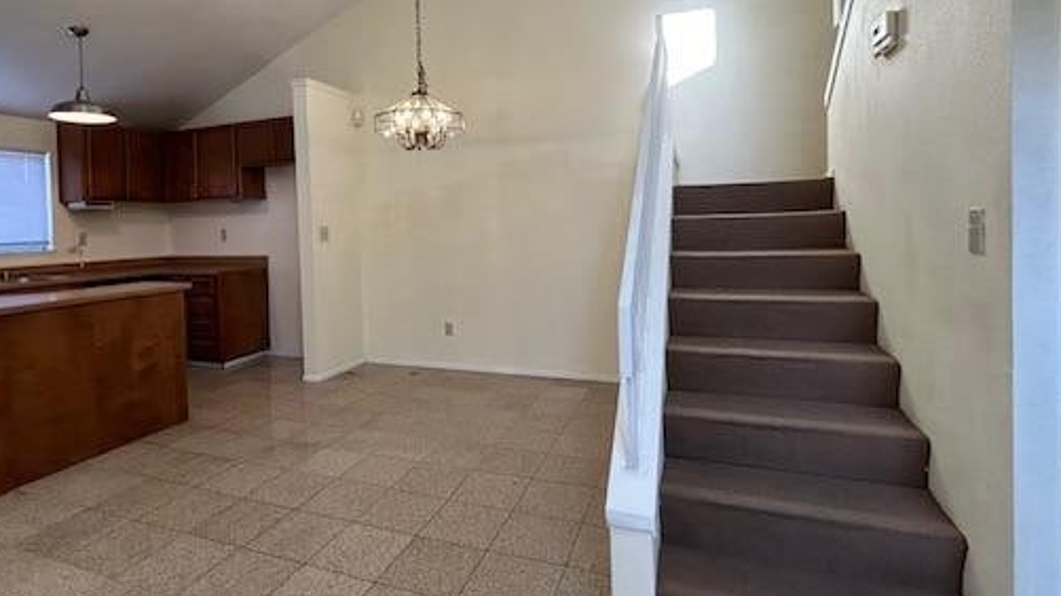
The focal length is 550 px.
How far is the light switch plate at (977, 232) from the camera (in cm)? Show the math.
Edge pixels: (976, 207), (976, 256)
Physical size ~ 13.2 cm
Apparent size = 256 - 207 = 49 px
Depth = focal length * physical size / apparent size = 550 * 13.2 / 49 = 148.2 cm
